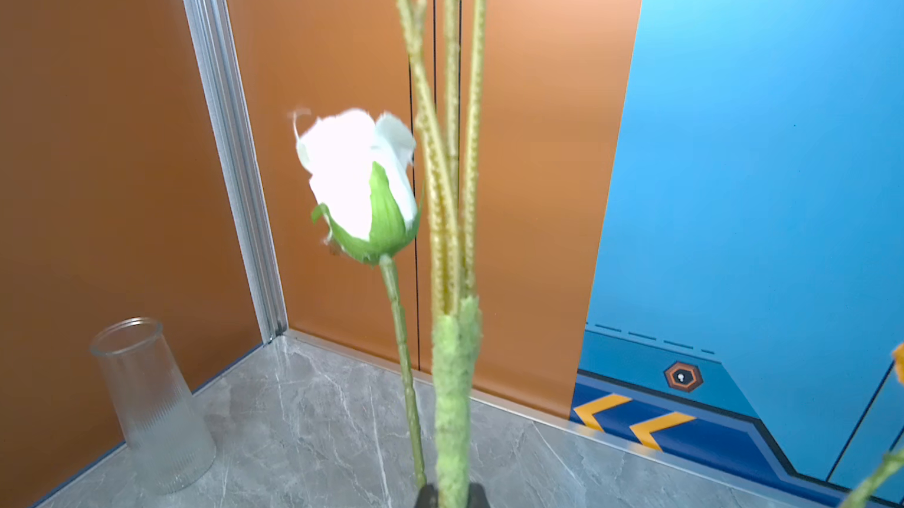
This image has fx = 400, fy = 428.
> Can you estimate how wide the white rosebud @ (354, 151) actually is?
I'd estimate 36 mm.
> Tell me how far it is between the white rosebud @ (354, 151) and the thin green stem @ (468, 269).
Straight line: 92 mm.
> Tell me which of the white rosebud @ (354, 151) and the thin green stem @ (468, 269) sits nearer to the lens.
The closer one is the thin green stem.
